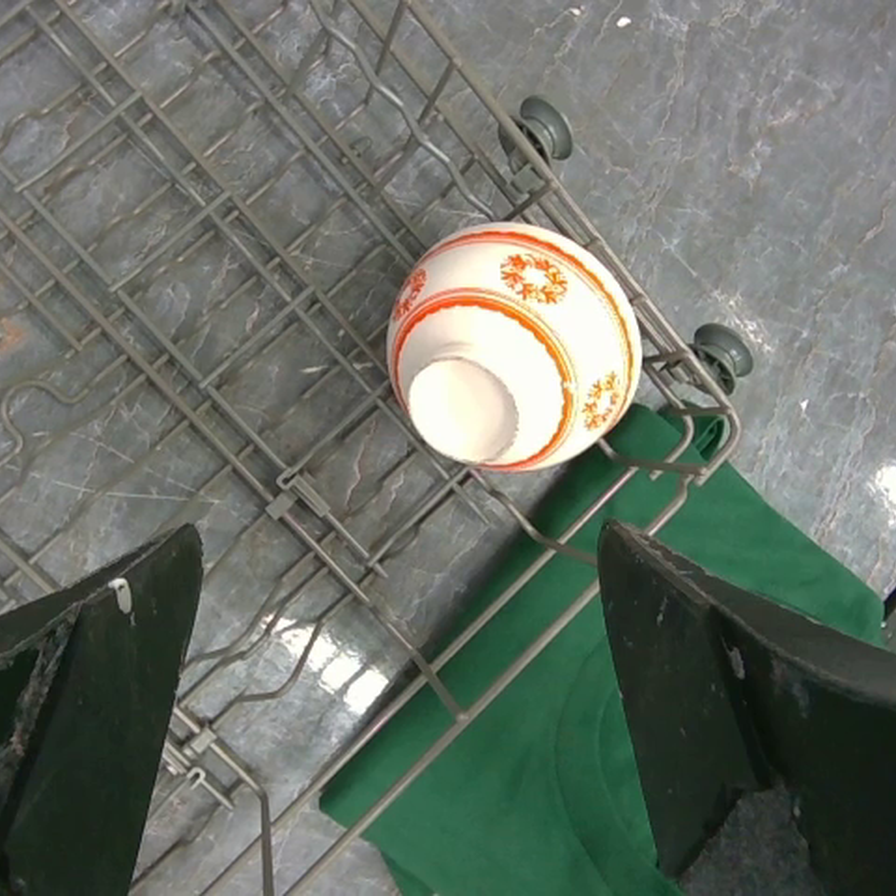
Operator: How far would my fingertips travel in a straight line to get to the dish rack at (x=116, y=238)?
a. 26.0cm
b. 14.1cm
c. 88.2cm
d. 47.9cm
Robot: a.
